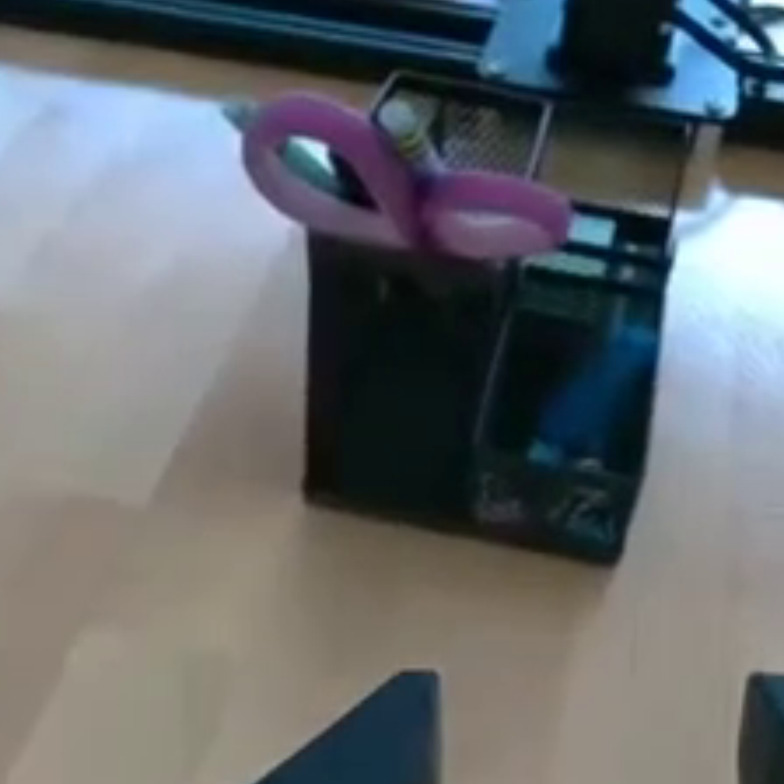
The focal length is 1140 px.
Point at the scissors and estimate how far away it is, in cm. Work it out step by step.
Pixel: (449, 211)
Opposite edges: (247, 134), (538, 254)
Apparent size = sqrt((538 - 247)^2 + (254 - 134)^2) = 315 px
Actual size ≈ 7.1 cm
Depth = focal length * actual size / apparent size = 1140 * 7.1 / 315 = 25.7 cm
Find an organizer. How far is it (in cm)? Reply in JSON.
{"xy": [481, 362], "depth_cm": 32.2}
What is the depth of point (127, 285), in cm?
44.2
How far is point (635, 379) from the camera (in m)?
0.375
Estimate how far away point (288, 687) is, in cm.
32.0
